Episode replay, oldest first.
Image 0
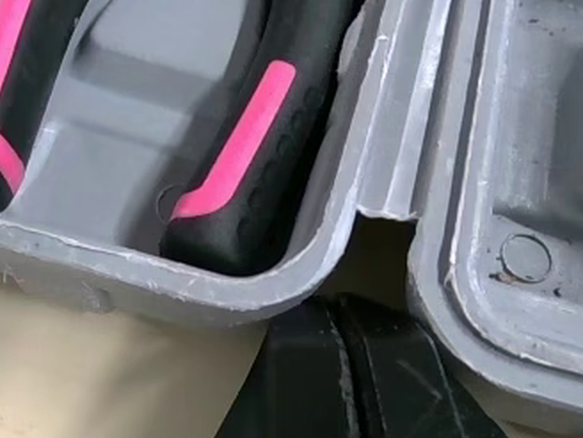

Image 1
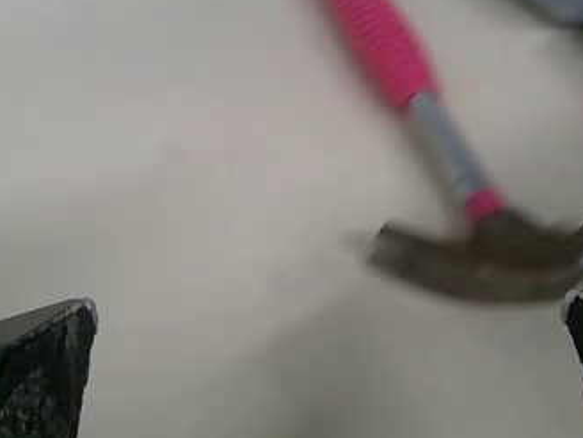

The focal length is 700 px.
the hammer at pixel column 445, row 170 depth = 20.8 cm
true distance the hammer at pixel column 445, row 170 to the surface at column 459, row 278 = 4.1 cm
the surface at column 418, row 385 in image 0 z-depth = 7.2 cm
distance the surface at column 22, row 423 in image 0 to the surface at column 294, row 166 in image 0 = 5.1 cm
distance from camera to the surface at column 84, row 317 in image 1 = 9.8 cm
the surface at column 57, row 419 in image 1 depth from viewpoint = 8.3 cm
